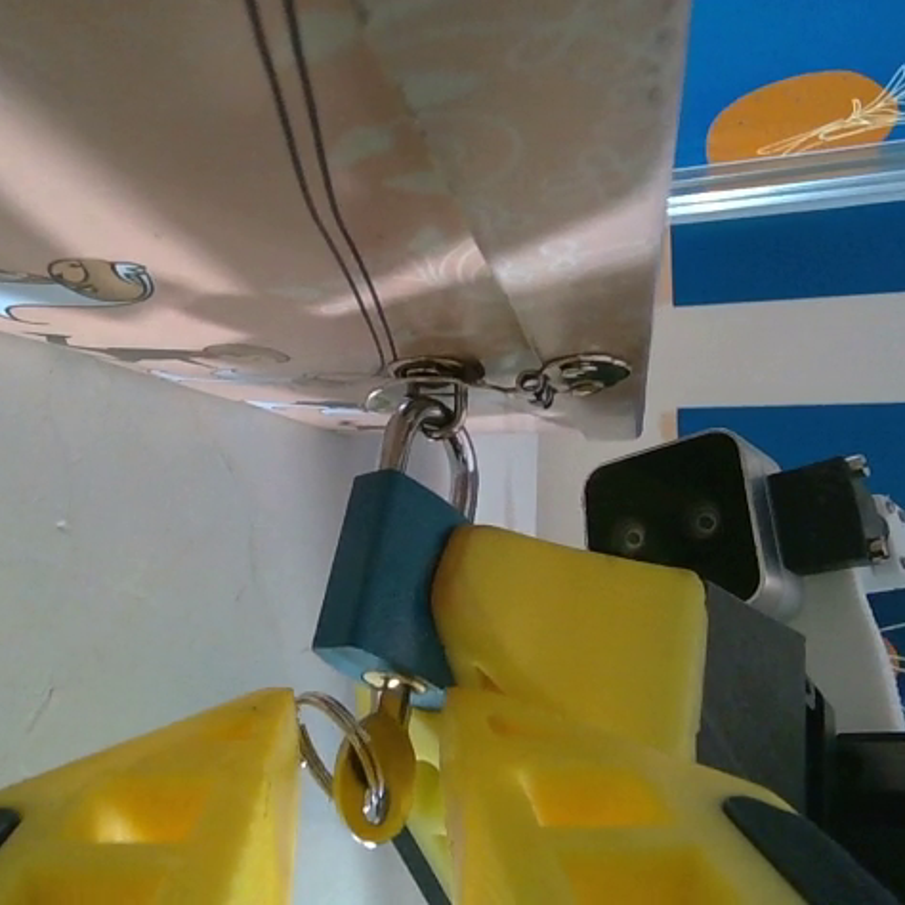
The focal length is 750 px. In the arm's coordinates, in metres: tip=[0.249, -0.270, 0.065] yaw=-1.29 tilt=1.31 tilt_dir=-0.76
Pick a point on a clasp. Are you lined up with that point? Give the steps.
Clasp: at (432, 380)
Going straight down, the gripper lands at: (22, 693)
Error right in the image ≈ 0.023 m
Error up in the image ≈ 0.046 m
Image right, in the arm's axes = (cos(yaw), sin(yaw)) = (cos(-1.29), sin(-1.29)) = (0.277, -0.961)
Image up, in the arm's axes = (-sin(yaw), cos(yaw)) = (0.961, 0.277)
Move = error right × image right + error up × image up = 0.023 × (0.277, -0.961) + 0.046 × (0.961, 0.277) = (0.051, -0.009) m
New position = tip + move = (0.249, -0.270) + (0.051, -0.009) = (0.300, -0.279) m
Length of the move = √(0.051² + (-0.009)²) = 0.052 m
Lined up (within 0.02 m)? 0.052 ≥ 0.02, so no
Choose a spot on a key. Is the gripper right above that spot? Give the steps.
Key: at (375, 800)
Going straight down, the gripper lands at: (22, 693)
Error right in the image ≈ 0.002 m
Error up in the image ≈ -0.010 m
Image right, in the arm's axes = (cos(yaw), sin(yaw)) = (cos(-1.29), sin(-1.29)) = (0.277, -0.961)
Image up, in the arm's axes = (-sin(yaw), cos(yaw)) = (0.961, 0.277)
Move = error right × image right + error up × image up = 0.002 × (0.277, -0.961) + (-0.010) × (0.961, 0.277) = (-0.009, -0.005) m
New position = tip + move = (0.249, -0.270) + (-0.009, -0.005) = (0.240, -0.275) m
Length of the move = √((-0.009)² + (-0.005)²) = 0.010 m
Lined up (within 0.02 m)? 0.010 < 0.02, so yes
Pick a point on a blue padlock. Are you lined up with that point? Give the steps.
Blue padlock: at (384, 562)
Going straight down, the gripper lands at: (22, 693)
Error right in the image ≈ 0.001 m
Error up in the image ≈ 0.021 m
Image right, in the arm's axes = (cos(yaw), sin(yaw)) = (cos(-1.29), sin(-1.29)) = (0.277, -0.961)
Image up, in the arm's axes = (-sin(yaw), cos(yaw)) = (0.961, 0.277)
Move = error right × image right + error up × image up = 0.001 × (0.277, -0.961) + 0.021 × (0.961, 0.277) = (0.020, 0.005) m
New position = tip + move = (0.249, -0.270) + (0.020, 0.005) = (0.269, -0.265) m
Length of the move = √(0.020² + 0.005²) = 0.021 m
Lined up (within 0.02 m)? 0.021 ≥ 0.02, so no
